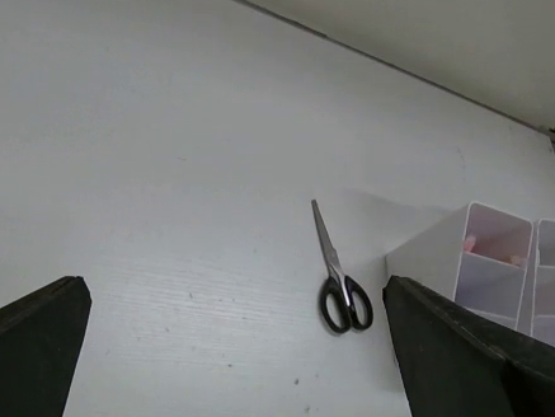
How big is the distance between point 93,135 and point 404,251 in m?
0.35

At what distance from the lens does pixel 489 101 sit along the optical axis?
89.0 centimetres

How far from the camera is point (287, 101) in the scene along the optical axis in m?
0.64

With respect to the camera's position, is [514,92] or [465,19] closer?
[465,19]

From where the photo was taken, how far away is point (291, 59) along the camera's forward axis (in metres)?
0.68

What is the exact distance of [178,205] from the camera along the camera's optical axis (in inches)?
19.35

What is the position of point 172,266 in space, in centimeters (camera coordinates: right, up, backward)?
(-9.9, -5.4, -45.9)

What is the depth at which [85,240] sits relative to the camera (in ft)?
1.41

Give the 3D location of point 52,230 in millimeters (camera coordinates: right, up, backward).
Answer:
(-194, -19, -419)

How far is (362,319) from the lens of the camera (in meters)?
0.54

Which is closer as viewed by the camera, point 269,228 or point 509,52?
point 269,228

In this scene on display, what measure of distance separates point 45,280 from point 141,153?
0.16 metres

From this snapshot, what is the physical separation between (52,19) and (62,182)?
0.19 m

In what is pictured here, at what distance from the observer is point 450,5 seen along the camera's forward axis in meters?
0.71

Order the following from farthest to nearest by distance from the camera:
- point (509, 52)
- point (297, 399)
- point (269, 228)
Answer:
point (509, 52) > point (269, 228) > point (297, 399)

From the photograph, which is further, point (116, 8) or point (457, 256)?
point (116, 8)

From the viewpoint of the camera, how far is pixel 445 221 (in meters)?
0.52

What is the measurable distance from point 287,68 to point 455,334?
1.985 ft

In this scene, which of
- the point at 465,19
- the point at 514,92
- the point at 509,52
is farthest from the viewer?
the point at 514,92

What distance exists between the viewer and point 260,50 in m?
0.66

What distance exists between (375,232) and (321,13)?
1.086 feet

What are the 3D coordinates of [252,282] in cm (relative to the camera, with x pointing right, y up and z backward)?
(-2.6, -7.4, -49.2)

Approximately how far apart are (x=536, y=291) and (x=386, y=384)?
0.23 metres
